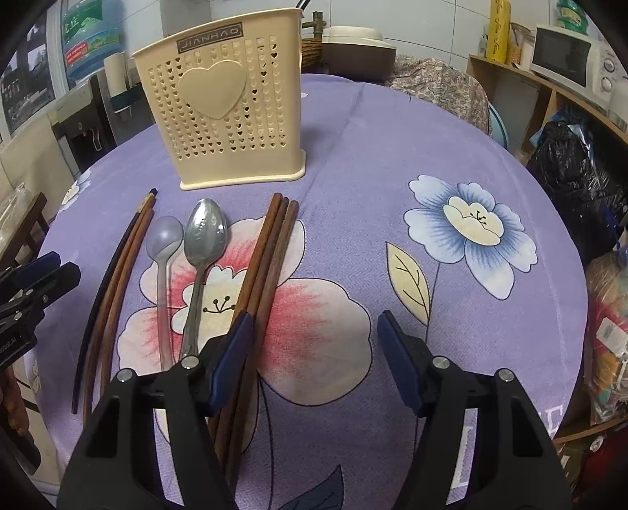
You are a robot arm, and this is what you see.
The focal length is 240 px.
[request] Depth of the purple floral cloth located at (x=353, y=130) from the viewer?
[reply] About 11.6 inches
[request] Depth of the translucent plastic spoon located at (x=164, y=251) from the viewer?
[reply] About 6.6 inches
[request] Depth of the surface at (x=257, y=115) from the viewer?
[reply] About 6.7 inches
[request] Depth of the metal spoon located at (x=204, y=243) from the viewer?
[reply] About 6.2 inches
